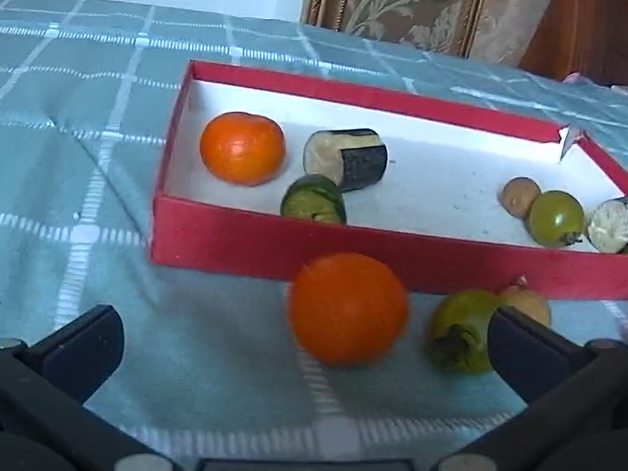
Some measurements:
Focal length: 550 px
right or left: where does the red box at x=455, y=153 have to go to get to the orange at x=348, y=303?
Options: right | left
left
Quick one: in the image, is the green fruit at x=554, y=216 right of the red box at x=455, y=153 or left of it?
Options: left | right
right
Is the orange at x=348, y=303 wider than what fits between fingers that open to 2 cm?
Options: Yes | No
Yes
What depth direction, closer to the camera or farther from it, takes the red box at x=455, y=153 to the orange at x=348, y=303?
Options: farther | closer
closer
Answer farther or closer: relative to the camera, which way must the green fruit at x=554, y=216 move to reach the orange at x=348, y=303?
Options: closer | farther
closer
Starting at the red box at x=455, y=153 in the picture, would you move down or up to reach the orange at x=348, y=303?
Options: up | down
down
Which vertical direction in the frame gets the orange at x=348, y=303 over to the green fruit at x=554, y=216?
Options: down | up
up
